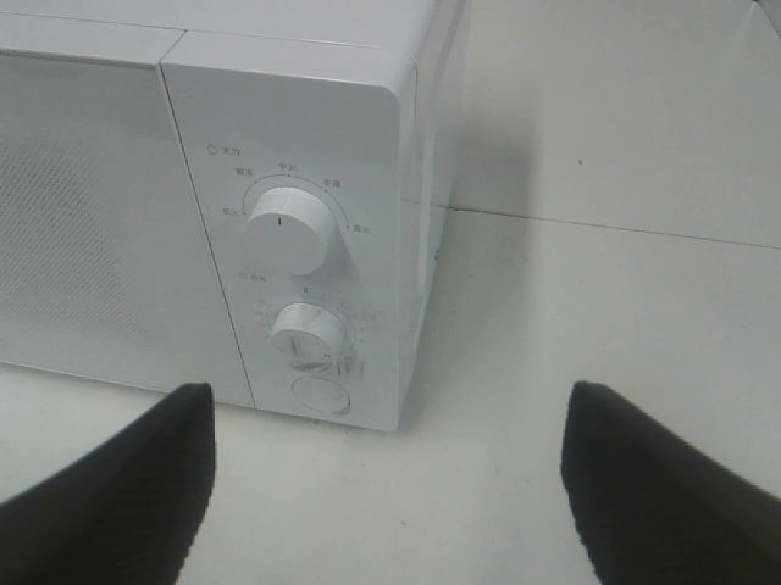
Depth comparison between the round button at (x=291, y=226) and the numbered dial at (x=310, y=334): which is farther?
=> The numbered dial is deeper.
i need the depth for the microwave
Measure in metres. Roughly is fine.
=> The depth is 0.26m.
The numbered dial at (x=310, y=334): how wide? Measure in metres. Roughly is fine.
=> About 0.04m.
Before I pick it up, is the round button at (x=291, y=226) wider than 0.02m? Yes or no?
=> yes
